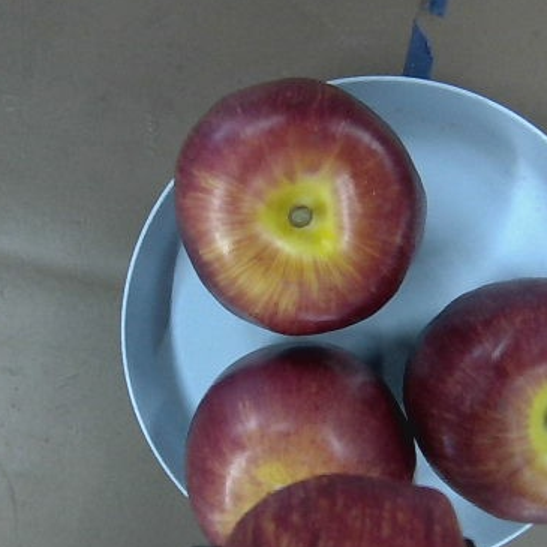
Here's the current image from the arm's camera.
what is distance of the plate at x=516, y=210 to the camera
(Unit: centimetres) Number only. 25.6
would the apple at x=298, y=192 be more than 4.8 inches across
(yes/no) No
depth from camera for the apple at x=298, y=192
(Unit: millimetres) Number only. 194
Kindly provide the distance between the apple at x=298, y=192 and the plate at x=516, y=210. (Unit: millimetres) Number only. 103
